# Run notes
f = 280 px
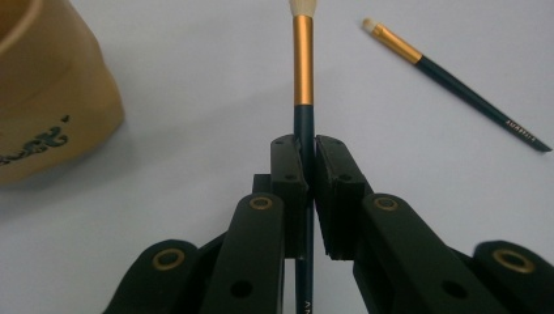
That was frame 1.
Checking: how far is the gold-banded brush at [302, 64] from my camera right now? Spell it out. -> nine centimetres
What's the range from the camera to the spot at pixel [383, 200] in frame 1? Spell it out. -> seven centimetres
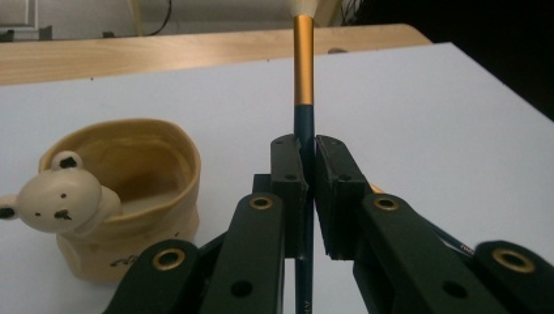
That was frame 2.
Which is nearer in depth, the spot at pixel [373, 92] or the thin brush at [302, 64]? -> the thin brush at [302, 64]
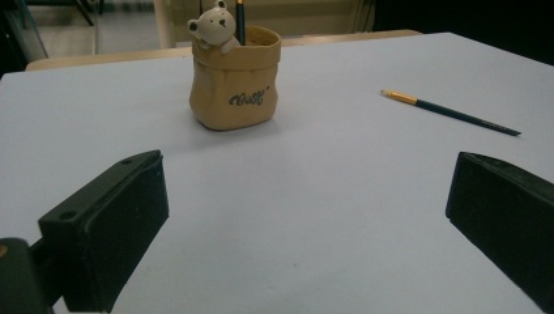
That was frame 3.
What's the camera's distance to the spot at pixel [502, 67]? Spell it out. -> forty-eight centimetres
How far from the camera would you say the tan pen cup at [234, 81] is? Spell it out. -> twenty-four centimetres
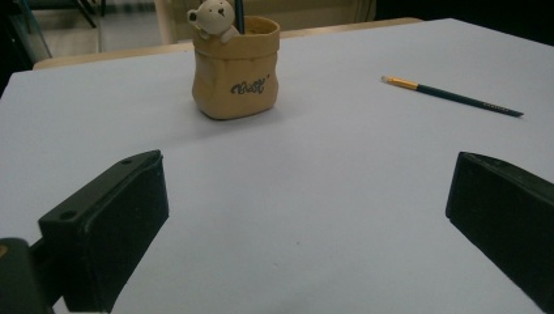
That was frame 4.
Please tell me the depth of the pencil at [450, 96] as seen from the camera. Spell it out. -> thirty-two centimetres
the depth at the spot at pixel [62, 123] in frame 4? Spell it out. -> twenty-six centimetres
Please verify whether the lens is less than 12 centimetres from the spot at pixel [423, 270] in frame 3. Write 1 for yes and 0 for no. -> 0
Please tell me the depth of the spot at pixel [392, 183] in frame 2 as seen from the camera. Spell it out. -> twenty-nine centimetres
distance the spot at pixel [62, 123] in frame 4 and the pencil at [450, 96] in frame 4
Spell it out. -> forty centimetres
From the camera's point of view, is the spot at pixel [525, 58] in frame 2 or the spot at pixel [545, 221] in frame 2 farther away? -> the spot at pixel [525, 58] in frame 2
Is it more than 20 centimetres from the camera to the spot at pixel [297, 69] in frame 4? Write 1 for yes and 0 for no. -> 1
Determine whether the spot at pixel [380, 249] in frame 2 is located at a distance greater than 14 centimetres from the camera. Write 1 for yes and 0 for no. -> 0
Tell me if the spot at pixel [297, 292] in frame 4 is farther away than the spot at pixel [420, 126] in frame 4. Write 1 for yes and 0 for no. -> 0
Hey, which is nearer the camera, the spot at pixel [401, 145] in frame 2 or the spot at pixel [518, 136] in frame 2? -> the spot at pixel [401, 145] in frame 2
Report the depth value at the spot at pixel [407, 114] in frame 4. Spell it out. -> thirty centimetres
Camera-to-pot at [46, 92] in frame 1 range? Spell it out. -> nine centimetres
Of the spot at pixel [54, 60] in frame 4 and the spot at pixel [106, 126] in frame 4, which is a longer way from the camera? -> the spot at pixel [54, 60] in frame 4
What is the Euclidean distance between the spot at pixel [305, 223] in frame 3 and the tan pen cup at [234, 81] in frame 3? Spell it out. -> thirteen centimetres
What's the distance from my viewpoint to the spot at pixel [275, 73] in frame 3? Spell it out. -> twenty-six centimetres
